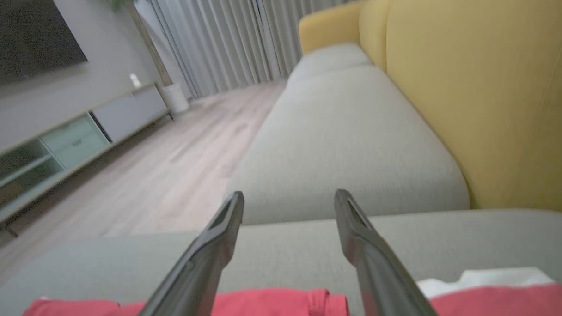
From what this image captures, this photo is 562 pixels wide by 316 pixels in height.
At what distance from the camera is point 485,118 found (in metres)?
0.399

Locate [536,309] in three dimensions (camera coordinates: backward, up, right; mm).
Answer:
(-150, -116, 199)

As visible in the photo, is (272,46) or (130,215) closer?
(130,215)

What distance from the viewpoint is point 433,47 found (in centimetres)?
61.8

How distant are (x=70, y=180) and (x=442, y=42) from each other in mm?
2834

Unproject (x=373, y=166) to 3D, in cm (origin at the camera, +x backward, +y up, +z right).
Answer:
(-48.1, -1.8, 19.7)

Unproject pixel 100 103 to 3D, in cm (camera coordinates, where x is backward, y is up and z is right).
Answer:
(-208.7, 49.1, -161.5)

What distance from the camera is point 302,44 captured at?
8.278ft

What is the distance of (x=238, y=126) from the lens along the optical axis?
2.081 metres

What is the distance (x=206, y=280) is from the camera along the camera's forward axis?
6.7 cm

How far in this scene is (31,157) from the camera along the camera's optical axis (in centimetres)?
169.1

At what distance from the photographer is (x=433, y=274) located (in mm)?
240

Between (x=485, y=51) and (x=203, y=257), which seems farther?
(x=485, y=51)

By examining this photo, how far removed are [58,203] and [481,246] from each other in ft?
7.976

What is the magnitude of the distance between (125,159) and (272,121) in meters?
1.897

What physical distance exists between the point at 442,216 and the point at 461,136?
0.250 m

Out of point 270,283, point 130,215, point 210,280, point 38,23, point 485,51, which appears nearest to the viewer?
point 210,280

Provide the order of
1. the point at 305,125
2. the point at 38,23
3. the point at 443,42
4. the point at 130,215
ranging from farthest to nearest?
1. the point at 38,23
2. the point at 130,215
3. the point at 305,125
4. the point at 443,42

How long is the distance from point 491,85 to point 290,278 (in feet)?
1.495

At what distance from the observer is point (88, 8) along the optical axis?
245.8cm

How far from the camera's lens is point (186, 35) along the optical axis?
136.88 inches

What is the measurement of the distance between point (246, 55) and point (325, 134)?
127.34 inches

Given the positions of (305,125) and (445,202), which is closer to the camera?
(445,202)
